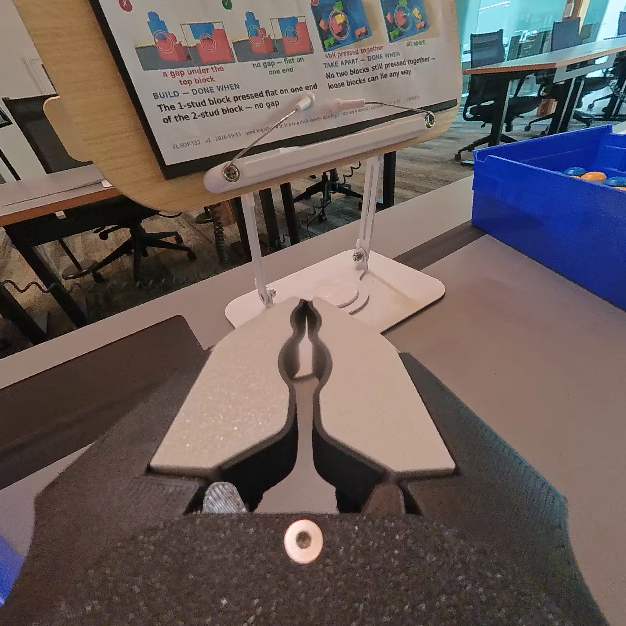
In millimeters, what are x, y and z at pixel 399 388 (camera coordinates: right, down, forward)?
(23, 20, 83)

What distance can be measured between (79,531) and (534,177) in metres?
0.458

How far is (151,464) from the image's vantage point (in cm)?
6.2

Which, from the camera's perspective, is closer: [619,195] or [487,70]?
[619,195]

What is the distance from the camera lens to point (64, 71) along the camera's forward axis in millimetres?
185

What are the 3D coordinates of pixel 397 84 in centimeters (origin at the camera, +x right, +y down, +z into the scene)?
(7.3, -19.6, 28.2)

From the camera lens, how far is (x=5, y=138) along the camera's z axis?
14.645 ft

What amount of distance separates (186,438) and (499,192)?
18.87 inches

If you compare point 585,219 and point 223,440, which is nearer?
point 223,440

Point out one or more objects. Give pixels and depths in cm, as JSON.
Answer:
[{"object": "grey table", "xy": [523, 355], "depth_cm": 27.6}, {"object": "white stand", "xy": [401, 290], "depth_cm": 37.2}]

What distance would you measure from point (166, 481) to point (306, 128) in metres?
0.263

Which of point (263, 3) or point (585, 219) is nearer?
point (263, 3)

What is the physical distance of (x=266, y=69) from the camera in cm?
23.4

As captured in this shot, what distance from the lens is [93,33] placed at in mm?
188

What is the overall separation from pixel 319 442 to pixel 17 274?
325.6cm

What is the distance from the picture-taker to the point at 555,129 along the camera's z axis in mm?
3347

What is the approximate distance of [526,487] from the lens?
0.198ft

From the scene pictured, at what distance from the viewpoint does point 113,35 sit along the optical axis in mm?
190
